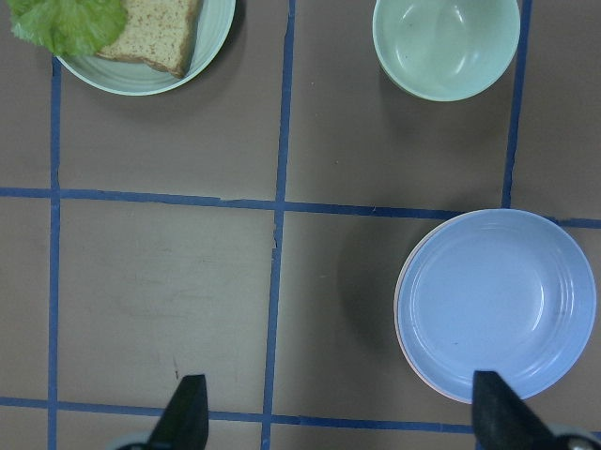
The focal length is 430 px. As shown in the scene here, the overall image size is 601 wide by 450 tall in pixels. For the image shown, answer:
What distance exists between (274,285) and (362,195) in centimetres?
13.8

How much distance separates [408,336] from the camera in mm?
455

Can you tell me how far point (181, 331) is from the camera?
48.2cm

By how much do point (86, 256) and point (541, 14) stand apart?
1.802ft

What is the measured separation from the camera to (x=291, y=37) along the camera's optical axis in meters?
0.45

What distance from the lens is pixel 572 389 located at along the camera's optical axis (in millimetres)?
489

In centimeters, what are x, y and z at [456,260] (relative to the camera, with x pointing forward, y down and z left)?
(46.5, 3.9, -16.3)

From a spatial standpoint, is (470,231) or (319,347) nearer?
(470,231)

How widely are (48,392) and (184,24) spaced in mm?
429

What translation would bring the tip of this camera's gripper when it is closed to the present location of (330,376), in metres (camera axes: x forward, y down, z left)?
(0.326, 0.112, -0.017)

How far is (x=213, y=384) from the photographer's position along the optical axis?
487 mm

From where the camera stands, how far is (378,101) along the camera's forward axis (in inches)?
18.11

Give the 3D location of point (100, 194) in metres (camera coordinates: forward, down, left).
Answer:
(0.469, -0.032, 0.220)

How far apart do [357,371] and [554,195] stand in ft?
0.95

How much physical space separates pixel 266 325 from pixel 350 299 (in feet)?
0.32

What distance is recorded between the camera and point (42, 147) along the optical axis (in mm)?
465

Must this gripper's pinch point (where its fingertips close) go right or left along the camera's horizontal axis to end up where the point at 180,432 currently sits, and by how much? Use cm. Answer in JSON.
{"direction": "left", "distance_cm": 4.5}

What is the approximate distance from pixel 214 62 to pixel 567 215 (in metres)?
0.41

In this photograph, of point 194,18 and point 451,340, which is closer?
point 194,18

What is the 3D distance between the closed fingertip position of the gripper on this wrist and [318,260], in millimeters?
315

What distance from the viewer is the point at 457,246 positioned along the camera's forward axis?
18.15 inches

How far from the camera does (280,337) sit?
0.48 m

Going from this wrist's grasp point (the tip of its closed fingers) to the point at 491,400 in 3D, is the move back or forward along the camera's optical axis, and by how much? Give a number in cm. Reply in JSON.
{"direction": "back", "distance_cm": 2.9}

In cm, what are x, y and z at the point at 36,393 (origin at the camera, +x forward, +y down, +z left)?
(48.9, 19.2, 30.4)
